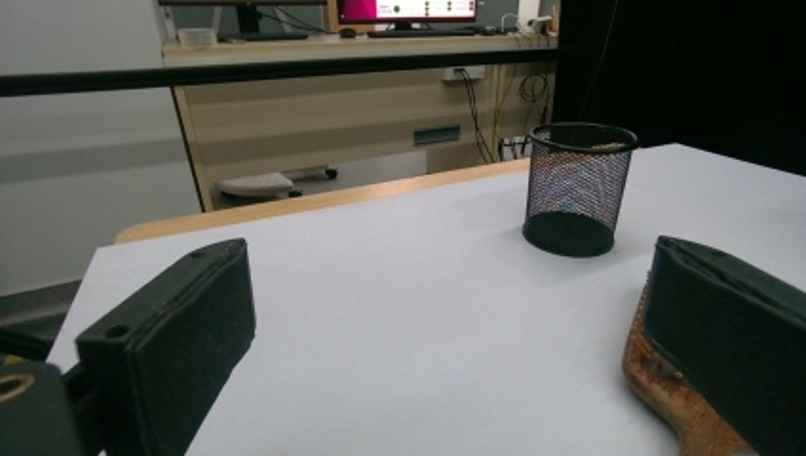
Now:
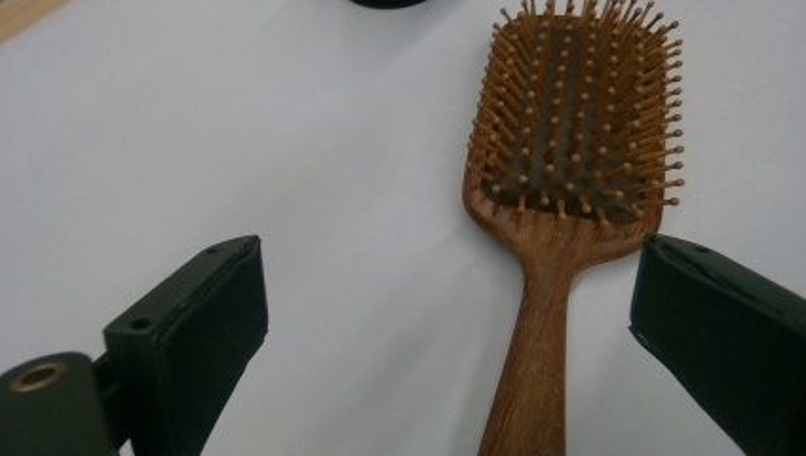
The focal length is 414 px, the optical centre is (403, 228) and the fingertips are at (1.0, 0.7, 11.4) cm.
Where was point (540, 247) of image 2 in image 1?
[695, 414]
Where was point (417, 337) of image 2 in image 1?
out of view
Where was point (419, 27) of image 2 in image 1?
[583, 269]
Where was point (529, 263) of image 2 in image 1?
[685, 423]
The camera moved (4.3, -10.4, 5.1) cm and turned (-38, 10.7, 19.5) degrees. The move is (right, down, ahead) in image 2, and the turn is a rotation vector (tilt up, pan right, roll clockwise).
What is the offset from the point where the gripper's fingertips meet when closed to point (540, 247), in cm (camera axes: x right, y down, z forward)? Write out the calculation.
In image 1: (695, 414)
Lens distortion: small
Without the rotation = (695, 414) rotated by (38, -10.7, -19.5) degrees = (587, 41)
Shift in y = 41 - 247 = -206 px
Pixels from centre = 41 - 228 = -187 px
Depth = (focal length * move down - pixels from centre * move ahead) / shift = (414 * (-10.4) - (-187) * 5.1) / (-206) = (-4305.6 - (-953.7)) / (-206) = -3351.9 / (-206) = 16.3 cm
Right of the camera = (x - centre x) * depth / focal length = (540 - 403) * 16.3 / 414 = 5.4 cm
Down from the camera = (y - centre y) * depth / focal length = (247 - 228) * 16.3 / 414 = 0.7 cm
From the fingertips = (right, down, depth) - fingertips = (5.4, 0.7, 16.3) - (1.0, 0.7, 11.4) = (4.4, 0.0, 4.9) cm
Would the fingertips close on that exact spot? no
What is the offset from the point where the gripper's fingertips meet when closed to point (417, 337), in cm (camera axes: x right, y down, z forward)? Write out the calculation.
In image 1: out of view, so can't triangulate
Estimated depth: about 17.1 cm
Right of the camera = (x - centre x) * depth / focal length = (417 - 403) * 17.1 / 414 = 0.6 cm
Down from the camera = (y - centre y) * depth / focal length = (337 - 228) * 17.1 / 414 = 4.5 cm
From the fingertips = (right, down, depth) - fingertips = (0.6, 4.5, 17.1) - (1.0, 0.7, 11.4) = (-0.4, 3.8, 5.7) cm
Would the fingertips close on that exact spot? no
